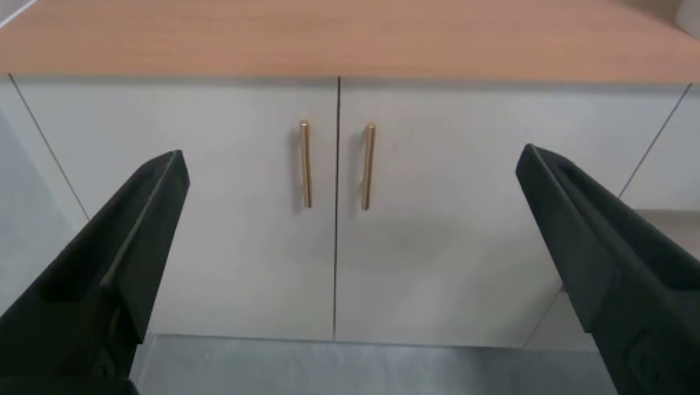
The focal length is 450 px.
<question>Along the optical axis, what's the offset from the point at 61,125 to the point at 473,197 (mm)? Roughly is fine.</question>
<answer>103 mm.</answer>
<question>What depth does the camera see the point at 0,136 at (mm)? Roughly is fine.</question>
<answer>556 mm.</answer>
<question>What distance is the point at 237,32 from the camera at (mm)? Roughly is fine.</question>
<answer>543 mm.</answer>
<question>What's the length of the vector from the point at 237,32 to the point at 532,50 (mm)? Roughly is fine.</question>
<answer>360 mm.</answer>
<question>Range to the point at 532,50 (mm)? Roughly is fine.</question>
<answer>546 mm.</answer>
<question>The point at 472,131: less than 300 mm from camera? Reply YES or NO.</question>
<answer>NO.</answer>
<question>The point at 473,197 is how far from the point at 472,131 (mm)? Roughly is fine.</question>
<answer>124 mm.</answer>
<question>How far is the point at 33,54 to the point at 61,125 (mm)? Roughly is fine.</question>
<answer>106 mm.</answer>
